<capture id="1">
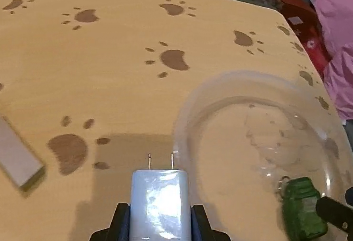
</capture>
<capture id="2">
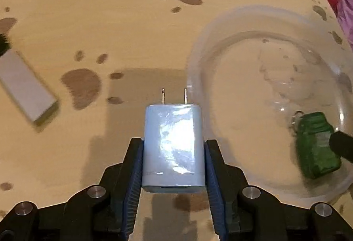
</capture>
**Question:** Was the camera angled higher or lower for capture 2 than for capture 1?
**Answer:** Lower

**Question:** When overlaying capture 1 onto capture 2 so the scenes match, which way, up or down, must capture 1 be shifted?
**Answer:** Up

